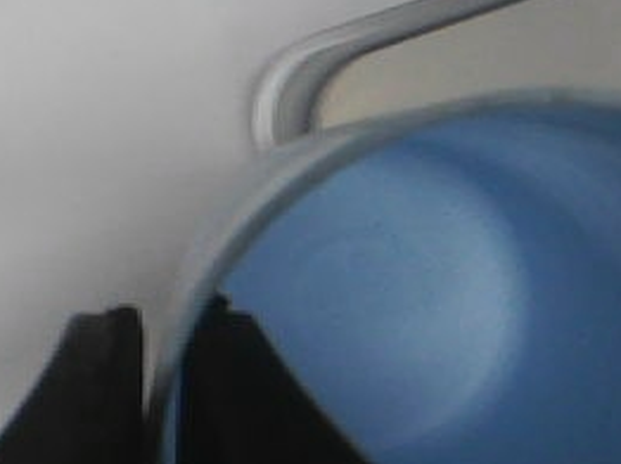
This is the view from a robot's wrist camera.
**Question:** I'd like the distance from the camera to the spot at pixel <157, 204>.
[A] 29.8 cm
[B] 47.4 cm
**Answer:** [A]

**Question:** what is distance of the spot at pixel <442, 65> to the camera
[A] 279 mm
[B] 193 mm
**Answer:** [A]

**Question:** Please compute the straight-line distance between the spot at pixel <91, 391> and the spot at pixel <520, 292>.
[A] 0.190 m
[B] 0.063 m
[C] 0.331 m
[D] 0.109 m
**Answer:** [D]

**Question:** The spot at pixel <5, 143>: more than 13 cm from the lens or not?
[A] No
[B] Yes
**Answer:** [B]

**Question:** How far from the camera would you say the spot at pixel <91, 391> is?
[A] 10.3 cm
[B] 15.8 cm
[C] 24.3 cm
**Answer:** [A]

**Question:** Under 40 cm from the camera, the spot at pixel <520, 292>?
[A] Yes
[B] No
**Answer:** [A]

